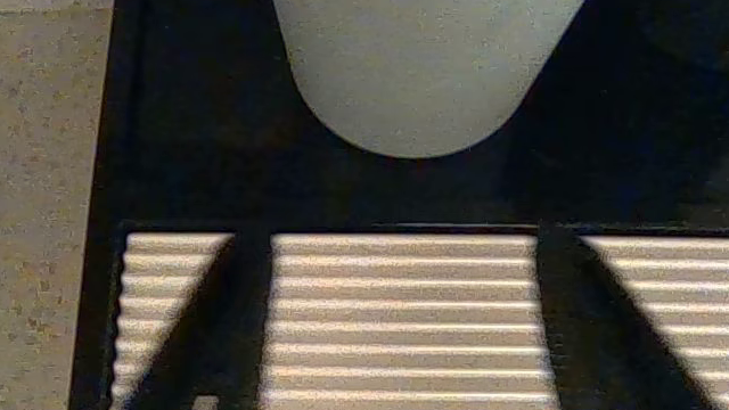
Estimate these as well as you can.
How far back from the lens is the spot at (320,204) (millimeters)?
~183 mm
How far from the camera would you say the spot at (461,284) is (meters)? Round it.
~0.18 m
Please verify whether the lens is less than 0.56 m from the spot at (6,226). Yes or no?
yes
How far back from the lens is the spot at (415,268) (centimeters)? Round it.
~18 cm
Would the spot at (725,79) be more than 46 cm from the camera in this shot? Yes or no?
no
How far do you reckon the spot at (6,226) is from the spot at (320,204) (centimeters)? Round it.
~13 cm
